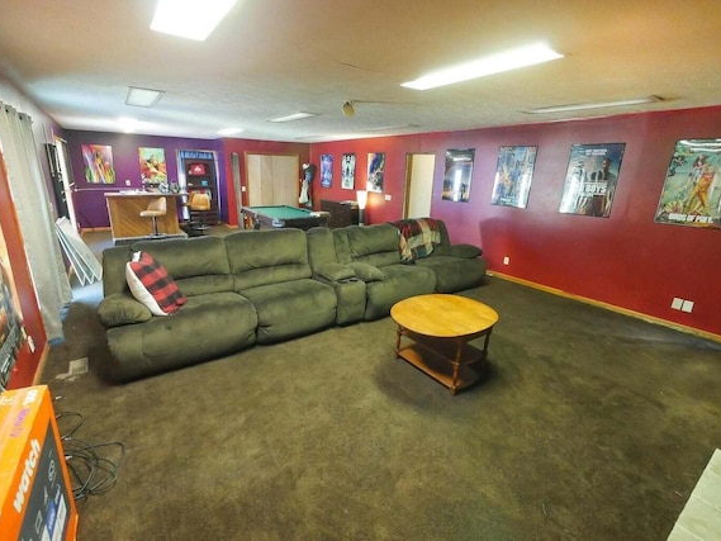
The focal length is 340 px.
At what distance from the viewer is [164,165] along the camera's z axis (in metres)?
8.60

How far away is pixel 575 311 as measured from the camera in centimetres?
416

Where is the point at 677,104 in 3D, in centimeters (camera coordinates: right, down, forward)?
(299, -157, 332)

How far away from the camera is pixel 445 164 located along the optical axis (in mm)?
6074

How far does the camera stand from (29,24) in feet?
5.87

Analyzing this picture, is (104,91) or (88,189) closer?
(104,91)

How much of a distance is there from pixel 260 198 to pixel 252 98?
6.01m

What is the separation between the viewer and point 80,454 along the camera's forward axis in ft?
6.00

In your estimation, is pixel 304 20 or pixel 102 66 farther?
pixel 102 66

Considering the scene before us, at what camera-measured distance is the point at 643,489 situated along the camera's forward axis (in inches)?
71.8

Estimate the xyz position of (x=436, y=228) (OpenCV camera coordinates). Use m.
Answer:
(1.06, -0.59, 4.84)

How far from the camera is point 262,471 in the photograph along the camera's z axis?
1.79 m

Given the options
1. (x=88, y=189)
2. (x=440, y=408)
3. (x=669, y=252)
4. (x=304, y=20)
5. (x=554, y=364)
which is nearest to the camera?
(x=304, y=20)

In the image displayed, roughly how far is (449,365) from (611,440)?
1090mm

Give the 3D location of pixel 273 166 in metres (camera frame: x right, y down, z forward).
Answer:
(-2.46, -2.90, 9.39)

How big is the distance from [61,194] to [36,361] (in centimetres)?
309

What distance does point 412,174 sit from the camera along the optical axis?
278 inches

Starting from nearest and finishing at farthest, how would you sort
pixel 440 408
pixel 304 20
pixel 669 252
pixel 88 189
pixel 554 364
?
pixel 304 20
pixel 440 408
pixel 554 364
pixel 669 252
pixel 88 189

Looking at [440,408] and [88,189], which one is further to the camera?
[88,189]

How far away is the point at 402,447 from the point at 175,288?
2.14 meters

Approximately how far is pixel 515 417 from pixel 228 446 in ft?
6.01

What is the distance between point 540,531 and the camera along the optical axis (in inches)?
61.8

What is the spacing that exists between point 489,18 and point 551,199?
367cm
